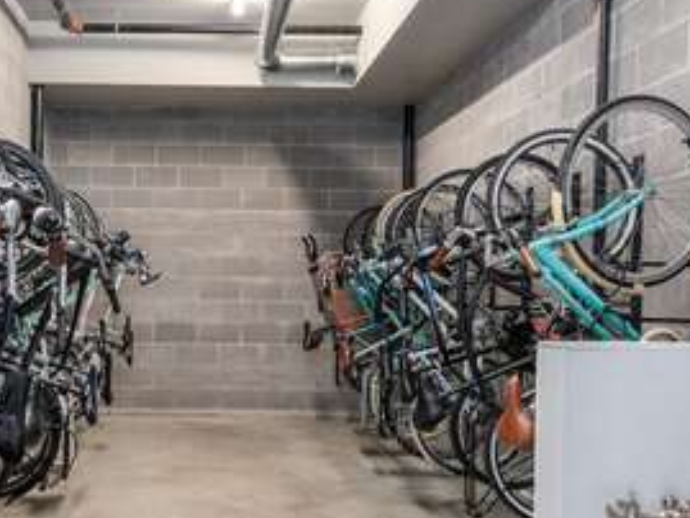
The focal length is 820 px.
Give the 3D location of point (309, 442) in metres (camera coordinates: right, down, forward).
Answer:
(-0.25, 1.18, 5.25)

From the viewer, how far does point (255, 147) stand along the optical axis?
657cm

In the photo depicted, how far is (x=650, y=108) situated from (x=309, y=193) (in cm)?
390

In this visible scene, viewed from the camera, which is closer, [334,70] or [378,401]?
[378,401]

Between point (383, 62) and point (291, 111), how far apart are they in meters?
1.48

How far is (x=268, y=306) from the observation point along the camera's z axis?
651 cm

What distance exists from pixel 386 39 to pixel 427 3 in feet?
2.16

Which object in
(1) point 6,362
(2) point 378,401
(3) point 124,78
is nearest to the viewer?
(1) point 6,362

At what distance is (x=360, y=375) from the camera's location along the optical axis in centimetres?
495

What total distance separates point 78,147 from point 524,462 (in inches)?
172

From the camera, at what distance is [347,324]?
525 cm

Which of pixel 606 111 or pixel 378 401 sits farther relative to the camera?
pixel 378 401

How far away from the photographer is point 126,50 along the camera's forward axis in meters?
5.64

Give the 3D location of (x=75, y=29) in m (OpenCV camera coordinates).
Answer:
(-1.75, -1.48, 5.13)

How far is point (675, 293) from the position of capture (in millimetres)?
3081

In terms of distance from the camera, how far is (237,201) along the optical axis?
21.4 ft

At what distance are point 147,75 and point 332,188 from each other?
1764 millimetres

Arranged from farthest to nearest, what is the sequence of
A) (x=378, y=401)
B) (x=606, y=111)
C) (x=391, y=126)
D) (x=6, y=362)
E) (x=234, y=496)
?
(x=391, y=126), (x=378, y=401), (x=234, y=496), (x=606, y=111), (x=6, y=362)

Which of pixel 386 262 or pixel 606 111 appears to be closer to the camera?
pixel 606 111

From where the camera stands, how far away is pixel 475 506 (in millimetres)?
3667

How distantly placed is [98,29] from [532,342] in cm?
378

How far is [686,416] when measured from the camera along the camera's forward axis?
2021 millimetres

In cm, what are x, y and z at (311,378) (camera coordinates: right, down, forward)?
(-29, 94, 644)
